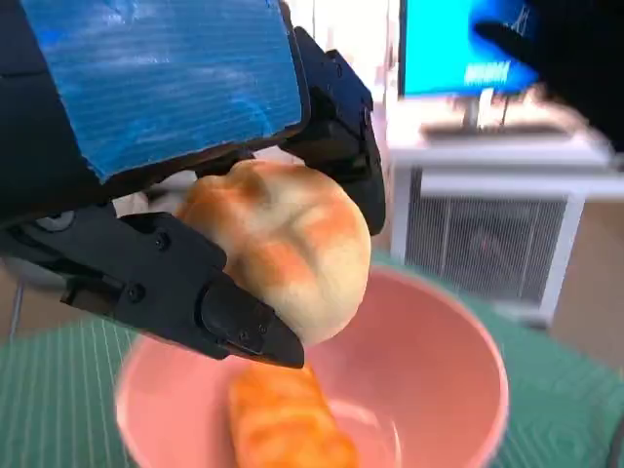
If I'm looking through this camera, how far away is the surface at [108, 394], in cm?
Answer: 30.3 centimetres
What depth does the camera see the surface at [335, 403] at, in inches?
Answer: 10.7 inches
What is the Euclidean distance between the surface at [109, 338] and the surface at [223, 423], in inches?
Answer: 8.4 inches
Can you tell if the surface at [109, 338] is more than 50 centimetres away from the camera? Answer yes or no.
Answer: No
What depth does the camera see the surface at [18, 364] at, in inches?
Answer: 13.3 inches
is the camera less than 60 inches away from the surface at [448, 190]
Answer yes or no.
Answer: Yes
